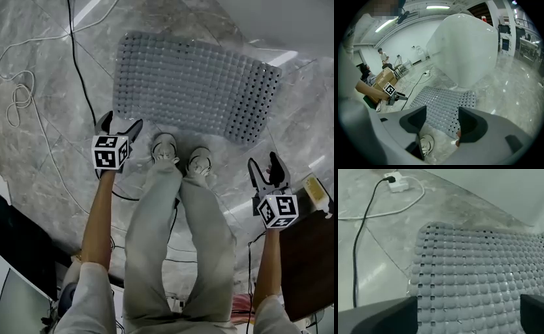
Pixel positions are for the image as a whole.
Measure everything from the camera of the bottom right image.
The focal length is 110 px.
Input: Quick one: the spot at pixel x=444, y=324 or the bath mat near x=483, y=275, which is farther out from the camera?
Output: the bath mat near x=483, y=275
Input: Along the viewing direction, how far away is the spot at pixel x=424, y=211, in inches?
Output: 17.1 inches
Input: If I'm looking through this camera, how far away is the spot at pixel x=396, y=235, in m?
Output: 0.357 meters
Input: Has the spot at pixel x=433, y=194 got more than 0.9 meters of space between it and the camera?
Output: no
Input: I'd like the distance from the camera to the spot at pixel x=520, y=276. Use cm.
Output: 27.6 centimeters
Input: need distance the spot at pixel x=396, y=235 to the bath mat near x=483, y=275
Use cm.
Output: 29.0 centimeters
